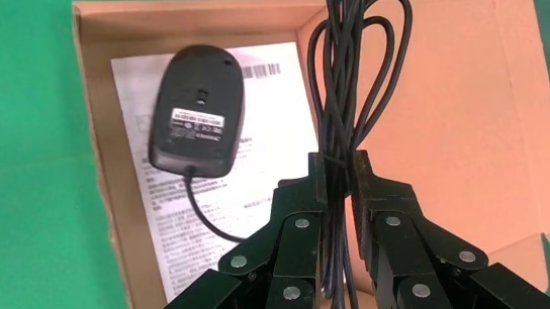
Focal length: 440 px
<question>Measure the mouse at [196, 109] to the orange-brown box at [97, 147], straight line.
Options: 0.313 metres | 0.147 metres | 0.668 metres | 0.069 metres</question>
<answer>0.069 metres</answer>
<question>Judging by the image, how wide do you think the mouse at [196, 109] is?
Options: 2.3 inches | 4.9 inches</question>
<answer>2.3 inches</answer>
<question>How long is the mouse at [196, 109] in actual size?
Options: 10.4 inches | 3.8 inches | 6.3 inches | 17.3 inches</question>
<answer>3.8 inches</answer>
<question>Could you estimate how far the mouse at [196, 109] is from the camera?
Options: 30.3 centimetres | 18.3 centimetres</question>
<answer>30.3 centimetres</answer>
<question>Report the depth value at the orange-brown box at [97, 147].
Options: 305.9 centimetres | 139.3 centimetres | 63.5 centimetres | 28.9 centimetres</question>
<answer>28.9 centimetres</answer>
